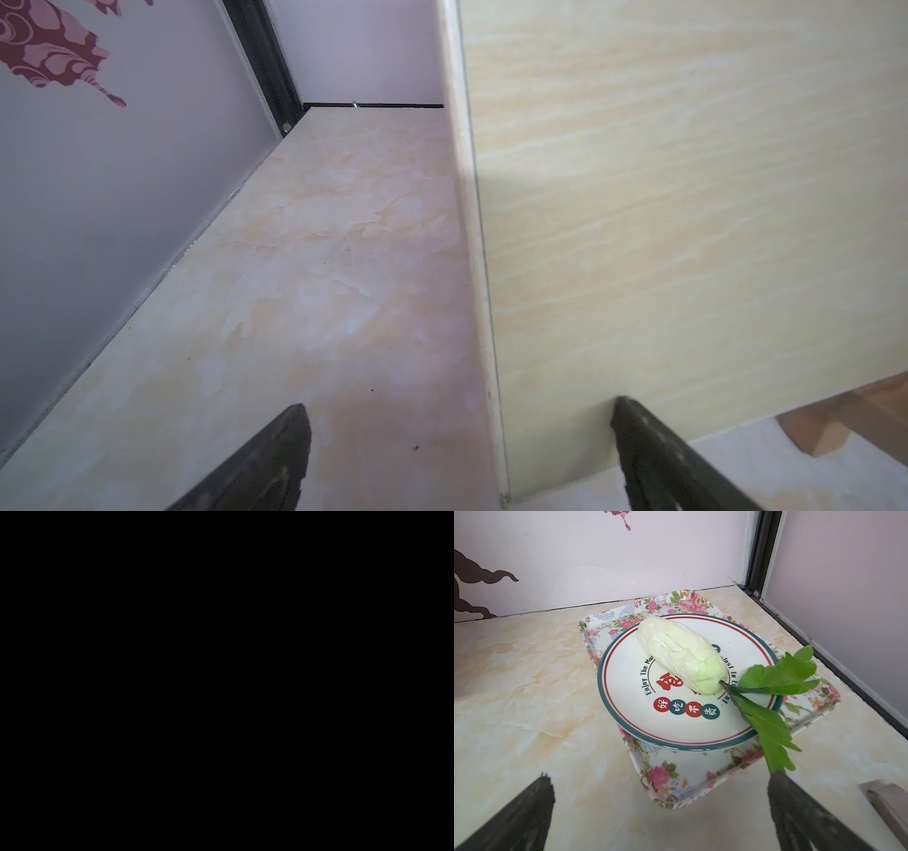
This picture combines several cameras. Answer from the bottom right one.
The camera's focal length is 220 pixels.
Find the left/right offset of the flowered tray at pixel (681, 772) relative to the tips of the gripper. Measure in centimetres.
right by 1.7 centimetres
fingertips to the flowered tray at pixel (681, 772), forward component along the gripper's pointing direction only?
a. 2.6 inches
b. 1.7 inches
a.
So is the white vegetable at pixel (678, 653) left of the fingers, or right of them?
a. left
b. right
b.
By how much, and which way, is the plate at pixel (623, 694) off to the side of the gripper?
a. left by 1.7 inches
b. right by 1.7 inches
a.
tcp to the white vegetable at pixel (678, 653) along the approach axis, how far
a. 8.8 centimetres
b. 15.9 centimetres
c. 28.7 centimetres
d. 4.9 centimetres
b.
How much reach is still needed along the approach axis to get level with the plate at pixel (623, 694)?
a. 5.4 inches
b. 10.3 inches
a.
